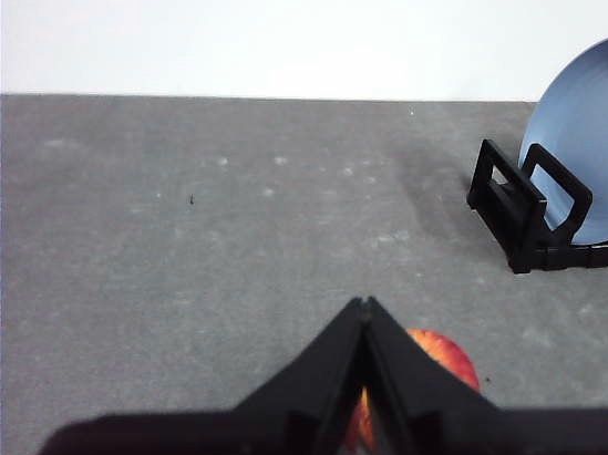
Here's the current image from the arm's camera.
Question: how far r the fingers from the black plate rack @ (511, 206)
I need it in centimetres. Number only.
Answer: 38.0

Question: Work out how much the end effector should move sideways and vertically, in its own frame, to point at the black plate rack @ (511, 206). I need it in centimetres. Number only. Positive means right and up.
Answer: 13.9, -9.0

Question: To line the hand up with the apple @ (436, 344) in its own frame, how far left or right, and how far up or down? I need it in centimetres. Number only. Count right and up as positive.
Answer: 4.0, -9.5

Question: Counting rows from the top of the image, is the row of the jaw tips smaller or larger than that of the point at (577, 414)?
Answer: smaller

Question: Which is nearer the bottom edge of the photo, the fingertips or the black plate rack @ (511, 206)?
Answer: the fingertips

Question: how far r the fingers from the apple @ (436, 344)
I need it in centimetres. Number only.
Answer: 16.5

